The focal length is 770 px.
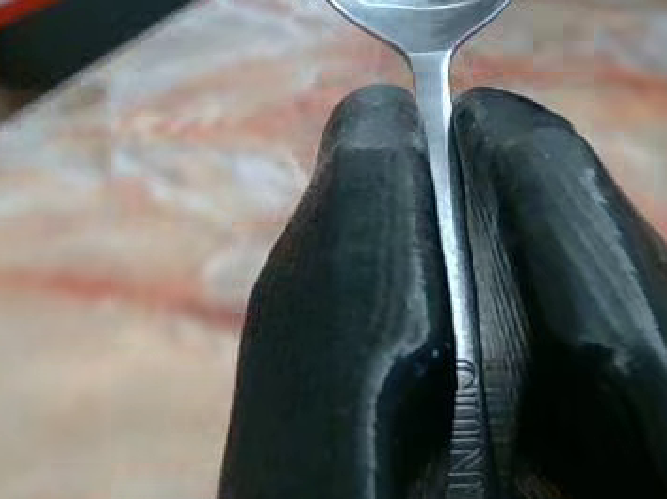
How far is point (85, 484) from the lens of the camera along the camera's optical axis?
21.3 centimetres

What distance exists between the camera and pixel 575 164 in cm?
7.2

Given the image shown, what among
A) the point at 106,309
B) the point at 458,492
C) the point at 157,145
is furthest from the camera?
the point at 157,145

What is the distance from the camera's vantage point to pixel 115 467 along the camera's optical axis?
0.22 metres

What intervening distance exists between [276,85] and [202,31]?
0.13 m

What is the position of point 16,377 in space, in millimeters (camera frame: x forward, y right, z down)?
(244, -99, 40)

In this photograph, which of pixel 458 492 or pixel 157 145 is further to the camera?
pixel 157 145

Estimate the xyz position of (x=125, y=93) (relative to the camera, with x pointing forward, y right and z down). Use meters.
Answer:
(0.445, -0.123, -0.092)

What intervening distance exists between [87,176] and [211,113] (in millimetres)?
92

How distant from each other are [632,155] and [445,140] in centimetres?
35.0

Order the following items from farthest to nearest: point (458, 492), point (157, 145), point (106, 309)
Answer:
point (157, 145), point (106, 309), point (458, 492)

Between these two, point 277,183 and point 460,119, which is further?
point 277,183

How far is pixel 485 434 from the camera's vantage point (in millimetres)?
74

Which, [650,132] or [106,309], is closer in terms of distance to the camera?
[106,309]

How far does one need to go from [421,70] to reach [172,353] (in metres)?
0.17

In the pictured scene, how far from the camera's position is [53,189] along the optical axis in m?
0.34

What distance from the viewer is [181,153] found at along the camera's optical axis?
0.38m

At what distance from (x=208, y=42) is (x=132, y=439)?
370mm

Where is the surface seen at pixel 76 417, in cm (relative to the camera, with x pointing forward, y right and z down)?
(23.2, -7.6, 4.9)

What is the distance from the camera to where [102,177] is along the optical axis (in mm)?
355

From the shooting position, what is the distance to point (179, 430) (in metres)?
0.23

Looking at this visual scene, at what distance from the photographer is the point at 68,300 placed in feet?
0.91

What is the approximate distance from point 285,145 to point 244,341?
326mm
